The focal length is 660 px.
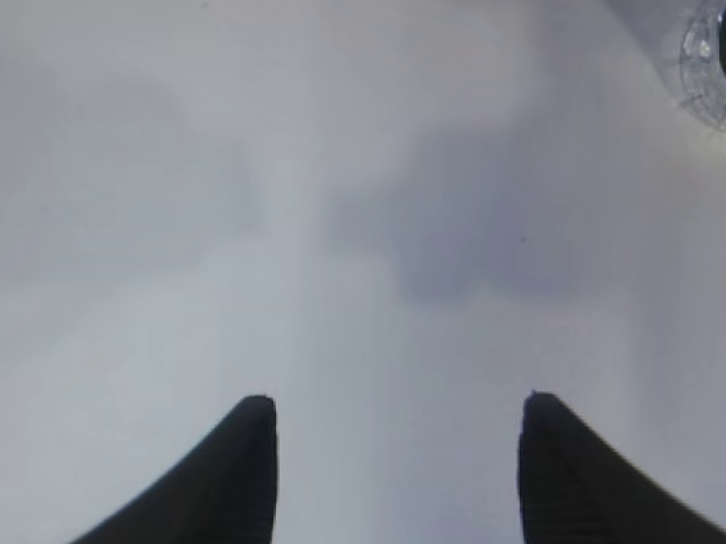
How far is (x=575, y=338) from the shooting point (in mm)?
247

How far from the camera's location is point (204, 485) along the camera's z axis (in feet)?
0.286

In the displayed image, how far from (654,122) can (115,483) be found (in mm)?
233

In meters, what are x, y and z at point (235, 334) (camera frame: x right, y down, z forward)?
(-0.045, 0.022, 0.233)

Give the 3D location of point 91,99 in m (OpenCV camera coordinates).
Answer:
(-0.090, -0.057, 0.224)

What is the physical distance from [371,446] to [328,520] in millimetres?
30

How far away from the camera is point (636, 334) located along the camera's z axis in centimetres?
24.9

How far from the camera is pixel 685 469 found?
0.254 m

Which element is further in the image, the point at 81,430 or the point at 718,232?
the point at 718,232

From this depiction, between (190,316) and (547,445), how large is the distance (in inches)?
6.19

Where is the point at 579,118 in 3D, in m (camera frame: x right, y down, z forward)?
(0.080, -0.057, 0.243)

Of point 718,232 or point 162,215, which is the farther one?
point 718,232

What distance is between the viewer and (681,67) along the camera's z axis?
24.6 cm

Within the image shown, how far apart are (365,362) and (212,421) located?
0.057 metres

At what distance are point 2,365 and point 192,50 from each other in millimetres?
123

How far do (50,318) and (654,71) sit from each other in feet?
0.764

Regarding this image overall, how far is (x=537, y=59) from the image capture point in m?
0.240

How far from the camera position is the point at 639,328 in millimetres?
249

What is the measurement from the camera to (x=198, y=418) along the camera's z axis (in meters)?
0.233

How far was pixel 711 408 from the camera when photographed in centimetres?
25.4
